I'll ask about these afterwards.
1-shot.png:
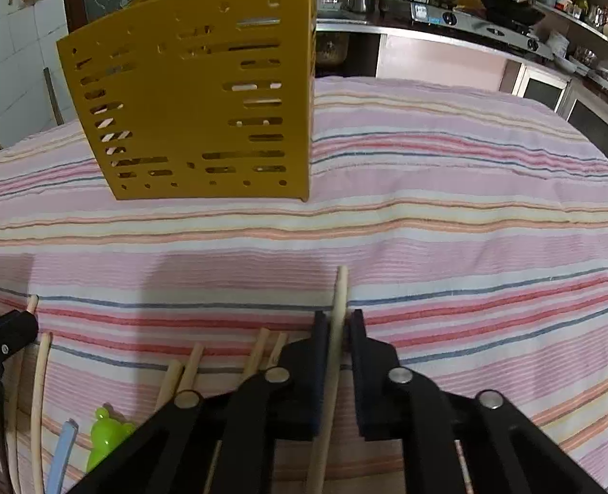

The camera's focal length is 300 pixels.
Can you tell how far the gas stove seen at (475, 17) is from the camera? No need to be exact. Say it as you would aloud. sixty-nine centimetres
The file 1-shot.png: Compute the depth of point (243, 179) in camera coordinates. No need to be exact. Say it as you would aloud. eighteen centimetres
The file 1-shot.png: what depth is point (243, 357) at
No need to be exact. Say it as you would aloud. twelve centimetres
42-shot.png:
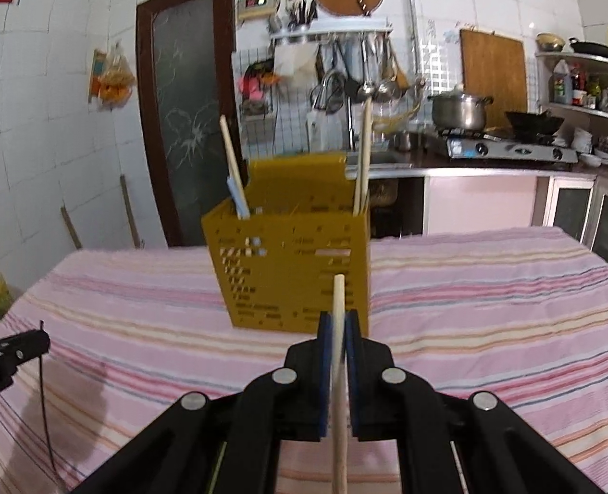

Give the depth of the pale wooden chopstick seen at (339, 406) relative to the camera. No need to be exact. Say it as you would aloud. ten centimetres
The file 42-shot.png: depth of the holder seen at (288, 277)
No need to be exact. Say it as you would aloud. twenty-seven centimetres
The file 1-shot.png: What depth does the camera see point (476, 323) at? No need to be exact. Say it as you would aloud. twelve centimetres
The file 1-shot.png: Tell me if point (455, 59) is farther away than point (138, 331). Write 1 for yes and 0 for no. 1
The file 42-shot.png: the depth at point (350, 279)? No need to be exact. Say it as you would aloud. twenty-six centimetres
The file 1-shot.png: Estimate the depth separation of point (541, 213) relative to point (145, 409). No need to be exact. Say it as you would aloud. six centimetres
